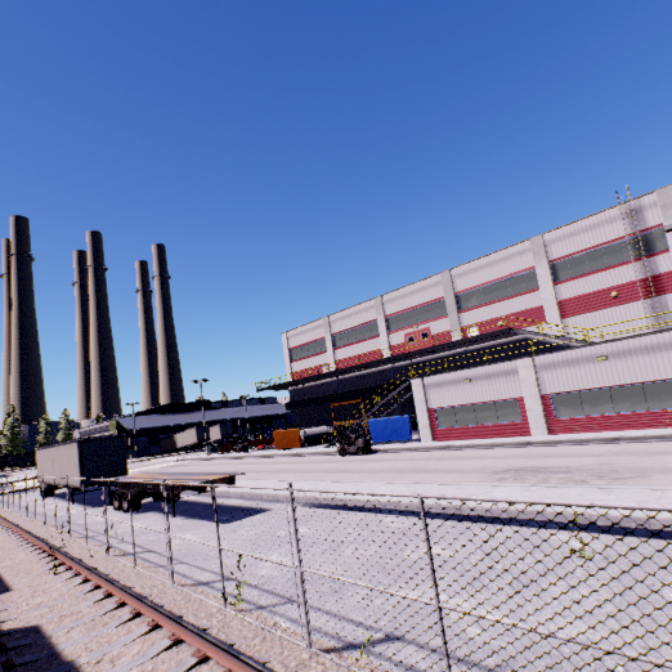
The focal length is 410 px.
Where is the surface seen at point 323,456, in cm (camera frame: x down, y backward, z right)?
(1002, -3315, -108)

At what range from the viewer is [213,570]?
341 inches

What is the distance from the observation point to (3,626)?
6588mm

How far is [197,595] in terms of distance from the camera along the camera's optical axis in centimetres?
710

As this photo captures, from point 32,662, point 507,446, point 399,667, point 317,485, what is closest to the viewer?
point 399,667

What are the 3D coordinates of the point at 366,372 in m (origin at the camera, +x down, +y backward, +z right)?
(4.34, -46.24, 3.24)

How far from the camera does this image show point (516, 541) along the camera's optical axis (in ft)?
30.6

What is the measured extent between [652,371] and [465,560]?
2046 centimetres

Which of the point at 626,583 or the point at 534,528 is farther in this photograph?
the point at 534,528

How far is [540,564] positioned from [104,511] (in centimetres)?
1076

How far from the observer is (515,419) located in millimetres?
27711

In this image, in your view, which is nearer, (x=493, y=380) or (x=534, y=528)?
(x=534, y=528)

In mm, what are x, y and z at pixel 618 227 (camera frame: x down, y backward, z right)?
(-7525, -31623, 19980)

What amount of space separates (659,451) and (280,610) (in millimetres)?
17685

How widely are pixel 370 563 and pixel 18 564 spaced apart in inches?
389

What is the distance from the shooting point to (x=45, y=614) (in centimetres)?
692

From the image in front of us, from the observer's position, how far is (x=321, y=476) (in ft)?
71.3

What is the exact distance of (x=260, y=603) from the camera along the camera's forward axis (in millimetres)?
6744

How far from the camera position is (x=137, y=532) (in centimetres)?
1373

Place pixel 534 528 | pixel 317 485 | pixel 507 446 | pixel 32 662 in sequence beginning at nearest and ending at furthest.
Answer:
pixel 32 662 < pixel 534 528 < pixel 317 485 < pixel 507 446

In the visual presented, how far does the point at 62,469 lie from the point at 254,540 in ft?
68.8

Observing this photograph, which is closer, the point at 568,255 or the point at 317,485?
the point at 317,485

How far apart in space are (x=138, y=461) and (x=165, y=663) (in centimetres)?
6805
